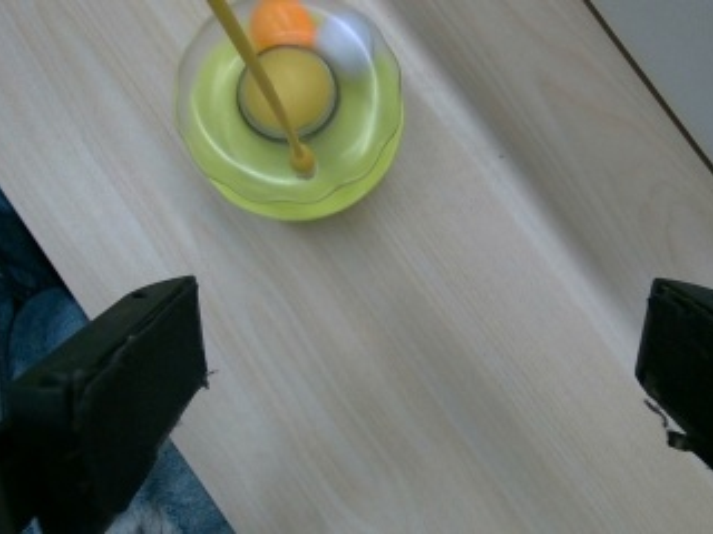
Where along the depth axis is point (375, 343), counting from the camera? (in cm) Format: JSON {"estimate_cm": 22.3}
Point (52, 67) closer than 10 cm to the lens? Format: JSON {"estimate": false}
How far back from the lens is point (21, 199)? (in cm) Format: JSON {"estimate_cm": 23.2}
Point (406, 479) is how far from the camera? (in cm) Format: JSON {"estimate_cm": 21.8}
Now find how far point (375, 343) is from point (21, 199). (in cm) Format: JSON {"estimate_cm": 17.9}
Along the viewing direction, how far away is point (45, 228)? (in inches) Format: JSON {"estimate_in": 9.0}
